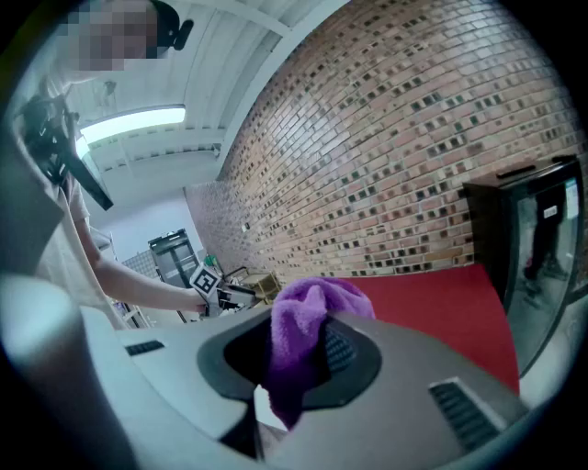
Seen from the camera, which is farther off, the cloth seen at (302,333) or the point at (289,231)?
The point at (289,231).
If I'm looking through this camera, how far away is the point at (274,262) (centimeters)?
Roughly 179.0cm.
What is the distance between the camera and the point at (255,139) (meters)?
Roughly 1.252m.
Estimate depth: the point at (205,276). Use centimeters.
Roughly 33.6cm.
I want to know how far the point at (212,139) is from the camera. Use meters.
Roughly 1.622m.
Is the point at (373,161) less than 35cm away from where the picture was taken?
No.
